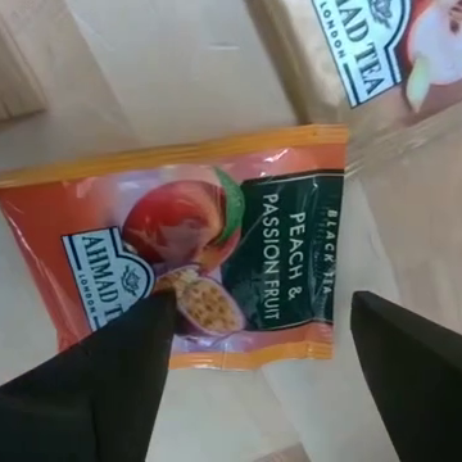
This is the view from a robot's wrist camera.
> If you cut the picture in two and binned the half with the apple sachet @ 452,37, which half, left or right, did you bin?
right
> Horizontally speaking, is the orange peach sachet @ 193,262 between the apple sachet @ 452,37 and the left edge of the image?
yes
